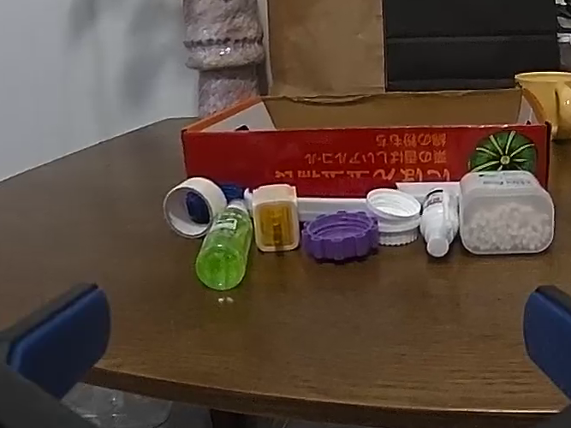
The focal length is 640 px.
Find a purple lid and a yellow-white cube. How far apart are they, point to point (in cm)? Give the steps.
Purple lid: at (338, 237), depth: about 43.5 cm
Yellow-white cube: at (276, 218), depth: about 46.1 cm
Difference in the image plane: about 4.6 cm
Depth difference = 46.1 - 43.5 = 2.6 cm
Distance = sqrt(difference in the image plane^2 + depth difference^2) = sqrt(4.6^2 + 2.6^2) = 5.3 cm
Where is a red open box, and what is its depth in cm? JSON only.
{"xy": [365, 154], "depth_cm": 54.9}
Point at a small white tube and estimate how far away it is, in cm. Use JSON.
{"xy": [436, 221], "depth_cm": 43.9}
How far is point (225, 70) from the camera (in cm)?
102.4
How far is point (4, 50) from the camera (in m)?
1.300
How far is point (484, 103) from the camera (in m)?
0.739
